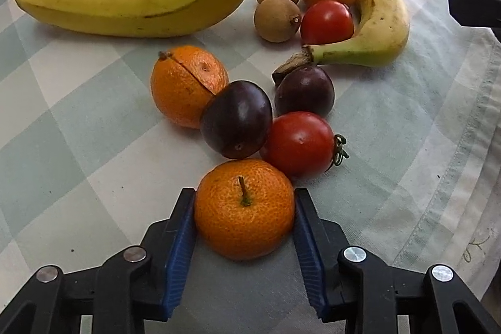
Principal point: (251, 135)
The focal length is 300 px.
Write the position of the stemmed tangerine relative to the camera as x, y, z, in inches, using the axes x right, y up, z backward.
0.0, -1.3, -3.9

Give the 3D coordinates of the dark plum relative to the camera origin, in inches, with the axis convention x right, y up, z backward.
-0.1, 0.0, -4.2

